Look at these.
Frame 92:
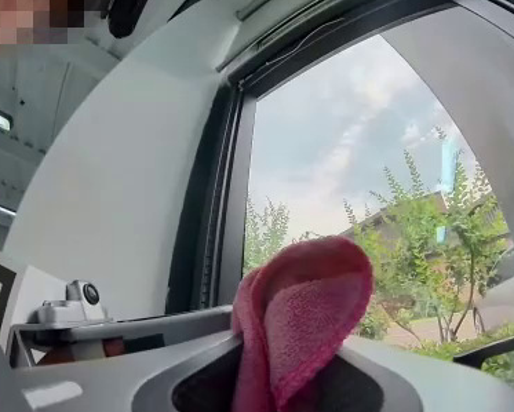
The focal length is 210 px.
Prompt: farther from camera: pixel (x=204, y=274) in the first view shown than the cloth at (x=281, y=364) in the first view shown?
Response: yes

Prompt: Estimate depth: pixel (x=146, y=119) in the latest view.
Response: 37.5 cm

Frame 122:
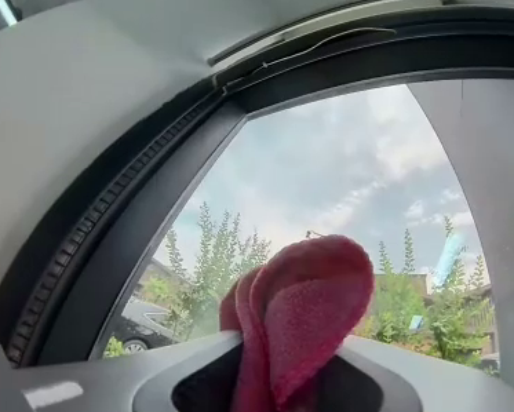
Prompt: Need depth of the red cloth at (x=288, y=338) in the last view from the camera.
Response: 6.9 cm

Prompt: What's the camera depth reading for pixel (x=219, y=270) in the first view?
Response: 33.8 cm

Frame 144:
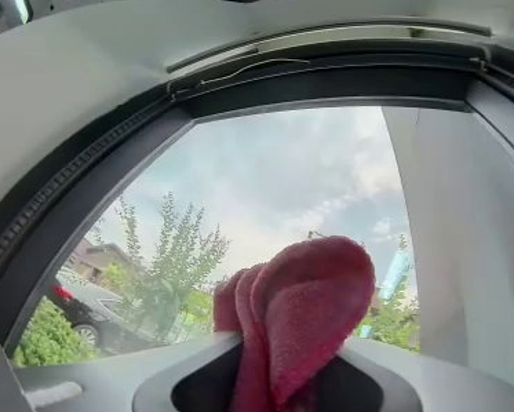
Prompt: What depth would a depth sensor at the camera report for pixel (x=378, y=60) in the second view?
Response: 28.6 cm

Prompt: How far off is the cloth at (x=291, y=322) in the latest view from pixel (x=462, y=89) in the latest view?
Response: 48.3 cm

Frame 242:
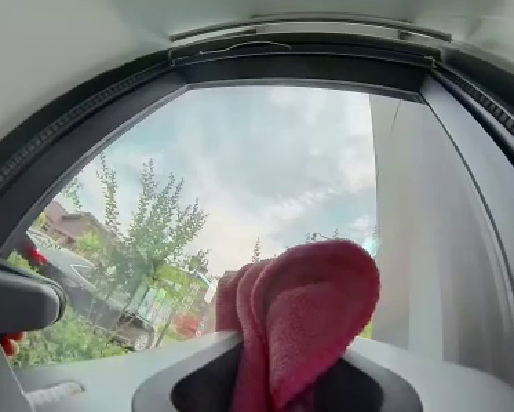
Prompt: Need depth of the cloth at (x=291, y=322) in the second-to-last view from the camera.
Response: 7.0 cm

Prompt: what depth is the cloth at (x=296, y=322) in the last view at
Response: 6.9 cm

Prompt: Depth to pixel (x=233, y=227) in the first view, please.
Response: 39.6 cm

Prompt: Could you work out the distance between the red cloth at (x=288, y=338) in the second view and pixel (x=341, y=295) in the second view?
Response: 2.6 cm

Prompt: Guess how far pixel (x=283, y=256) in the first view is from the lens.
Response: 9.6 cm

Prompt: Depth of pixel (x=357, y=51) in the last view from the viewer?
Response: 35.7 cm

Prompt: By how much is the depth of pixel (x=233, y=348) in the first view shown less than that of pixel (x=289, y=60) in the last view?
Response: 35.8 cm

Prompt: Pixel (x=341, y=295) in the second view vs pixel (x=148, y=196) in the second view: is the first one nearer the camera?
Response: yes

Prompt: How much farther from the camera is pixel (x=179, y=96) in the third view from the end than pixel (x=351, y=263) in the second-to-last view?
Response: 30.7 cm

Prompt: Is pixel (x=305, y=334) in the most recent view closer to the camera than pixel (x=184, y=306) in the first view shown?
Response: yes

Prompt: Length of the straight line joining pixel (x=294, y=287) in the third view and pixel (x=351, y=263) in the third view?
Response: 2.6 cm

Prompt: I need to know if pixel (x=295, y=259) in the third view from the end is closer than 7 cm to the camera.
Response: no

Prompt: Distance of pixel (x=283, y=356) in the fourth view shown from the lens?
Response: 6.3 cm

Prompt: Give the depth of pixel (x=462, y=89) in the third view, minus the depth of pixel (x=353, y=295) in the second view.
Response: 18.4 cm

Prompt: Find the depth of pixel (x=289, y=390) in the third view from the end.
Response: 6.1 cm

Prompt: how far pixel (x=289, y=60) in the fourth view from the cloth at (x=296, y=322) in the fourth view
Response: 53.4 cm

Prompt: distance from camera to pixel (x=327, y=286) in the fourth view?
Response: 7.3 cm

